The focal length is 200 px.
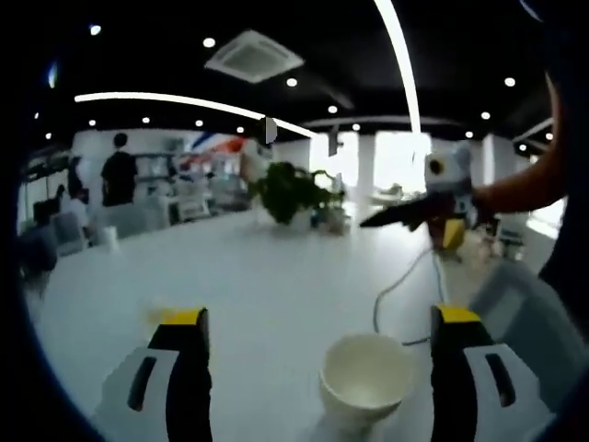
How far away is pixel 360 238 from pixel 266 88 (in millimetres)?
3736

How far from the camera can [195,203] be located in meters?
2.493

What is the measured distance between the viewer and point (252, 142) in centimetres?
161.2

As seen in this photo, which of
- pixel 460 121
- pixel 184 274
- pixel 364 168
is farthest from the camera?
pixel 364 168

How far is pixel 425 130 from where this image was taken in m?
4.105

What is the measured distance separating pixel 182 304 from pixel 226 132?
5961mm

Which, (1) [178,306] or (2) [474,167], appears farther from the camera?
(2) [474,167]

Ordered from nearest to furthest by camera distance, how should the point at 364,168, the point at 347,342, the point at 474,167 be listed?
the point at 347,342, the point at 474,167, the point at 364,168

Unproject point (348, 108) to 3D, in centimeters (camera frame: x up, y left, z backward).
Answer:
(280.4, -79.6, -403.3)

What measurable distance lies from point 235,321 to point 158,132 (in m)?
5.310

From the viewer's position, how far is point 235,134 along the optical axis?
17.113ft

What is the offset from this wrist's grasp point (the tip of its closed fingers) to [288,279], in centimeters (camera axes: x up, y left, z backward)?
(-7.7, 6.0, -33.1)

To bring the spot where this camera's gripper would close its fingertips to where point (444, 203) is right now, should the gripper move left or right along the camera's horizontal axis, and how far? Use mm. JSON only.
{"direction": "right", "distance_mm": 206}

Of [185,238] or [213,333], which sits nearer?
[213,333]

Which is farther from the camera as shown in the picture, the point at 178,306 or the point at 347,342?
the point at 178,306

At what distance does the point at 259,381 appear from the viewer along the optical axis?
0.180 meters

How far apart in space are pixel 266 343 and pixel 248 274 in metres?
0.239

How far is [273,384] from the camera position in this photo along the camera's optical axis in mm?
179

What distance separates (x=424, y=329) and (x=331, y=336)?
0.535ft

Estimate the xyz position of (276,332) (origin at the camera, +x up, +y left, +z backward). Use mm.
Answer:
(-171, 61, -277)

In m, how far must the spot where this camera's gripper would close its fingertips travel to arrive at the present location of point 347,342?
0.053

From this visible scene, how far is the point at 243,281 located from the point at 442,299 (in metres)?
0.458

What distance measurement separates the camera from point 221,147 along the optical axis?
4.909 metres

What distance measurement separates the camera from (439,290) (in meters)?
0.379

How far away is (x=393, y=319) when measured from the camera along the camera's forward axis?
30.6 centimetres

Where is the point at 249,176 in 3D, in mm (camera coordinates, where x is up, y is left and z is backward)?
(414, 543, -1542)

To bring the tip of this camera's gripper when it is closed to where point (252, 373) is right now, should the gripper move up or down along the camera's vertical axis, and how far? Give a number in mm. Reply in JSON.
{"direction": "down", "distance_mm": 140}
